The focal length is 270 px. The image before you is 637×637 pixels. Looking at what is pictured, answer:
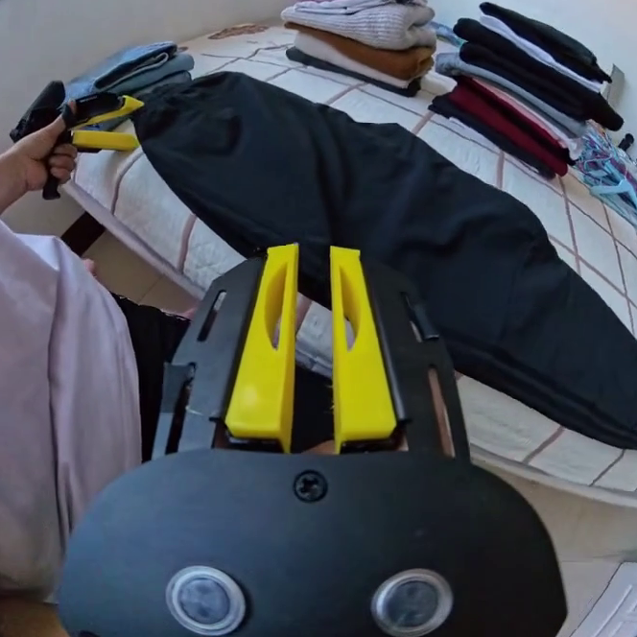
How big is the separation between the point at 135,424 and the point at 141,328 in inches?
4.59

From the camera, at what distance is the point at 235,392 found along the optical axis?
0.227 feet

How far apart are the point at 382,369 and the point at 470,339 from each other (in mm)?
252

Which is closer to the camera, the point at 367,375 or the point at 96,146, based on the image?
the point at 367,375

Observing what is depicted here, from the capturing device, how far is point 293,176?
321 millimetres

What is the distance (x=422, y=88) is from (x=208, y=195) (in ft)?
2.27

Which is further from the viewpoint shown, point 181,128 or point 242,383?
point 181,128

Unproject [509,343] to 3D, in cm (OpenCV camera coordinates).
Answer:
(22.3, 3.5, 26.8)

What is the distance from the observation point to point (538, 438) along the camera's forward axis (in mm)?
282

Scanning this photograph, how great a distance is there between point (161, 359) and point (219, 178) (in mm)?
240

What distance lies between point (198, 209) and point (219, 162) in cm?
7.7

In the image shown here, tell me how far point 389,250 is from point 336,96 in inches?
17.68

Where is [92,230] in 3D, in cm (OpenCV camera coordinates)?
(-107.1, -38.1, 95.1)

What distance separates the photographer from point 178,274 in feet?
1.30

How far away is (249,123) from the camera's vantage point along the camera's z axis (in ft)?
1.14

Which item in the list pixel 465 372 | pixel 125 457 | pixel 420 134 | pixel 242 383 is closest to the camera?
pixel 242 383

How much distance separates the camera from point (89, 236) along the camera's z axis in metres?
0.95

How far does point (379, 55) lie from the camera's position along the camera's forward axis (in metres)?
0.43

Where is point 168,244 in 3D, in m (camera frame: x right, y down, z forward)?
(-0.229, -0.108, 0.359)

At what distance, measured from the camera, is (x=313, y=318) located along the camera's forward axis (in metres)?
0.32

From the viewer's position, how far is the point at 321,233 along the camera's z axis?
0.30 metres

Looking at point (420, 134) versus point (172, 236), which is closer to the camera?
point (172, 236)

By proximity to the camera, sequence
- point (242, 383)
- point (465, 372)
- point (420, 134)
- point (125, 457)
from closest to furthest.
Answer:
point (242, 383)
point (125, 457)
point (465, 372)
point (420, 134)
